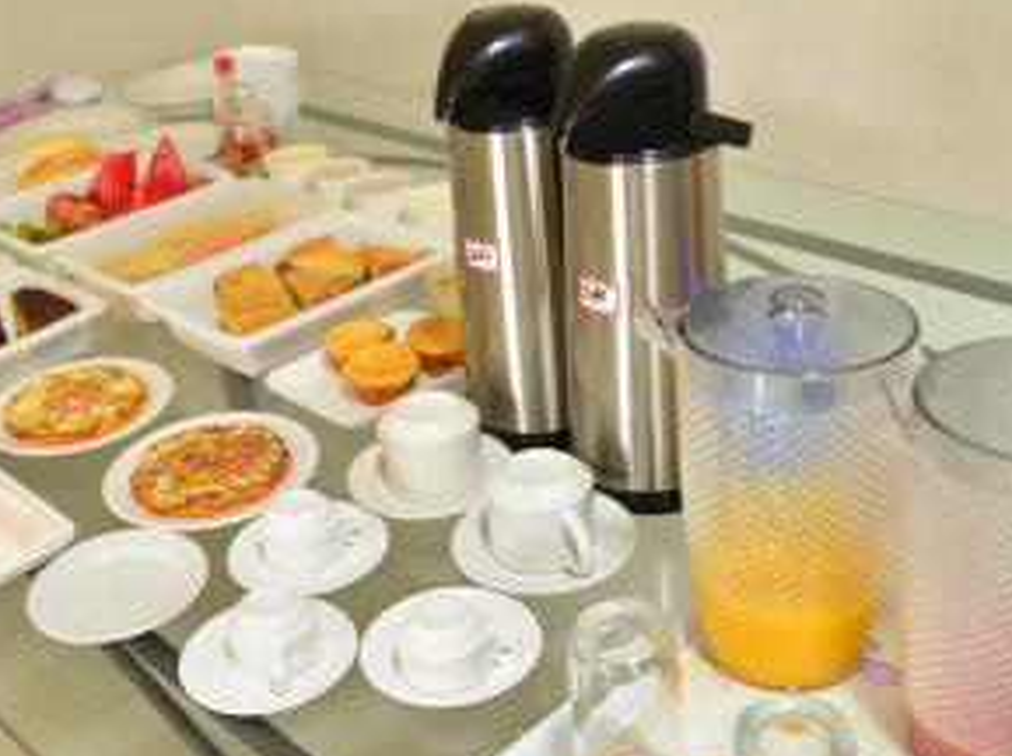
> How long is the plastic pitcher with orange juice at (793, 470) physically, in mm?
232
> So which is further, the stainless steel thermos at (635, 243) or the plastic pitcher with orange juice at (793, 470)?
stainless steel thermos
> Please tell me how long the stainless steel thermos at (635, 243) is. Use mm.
307
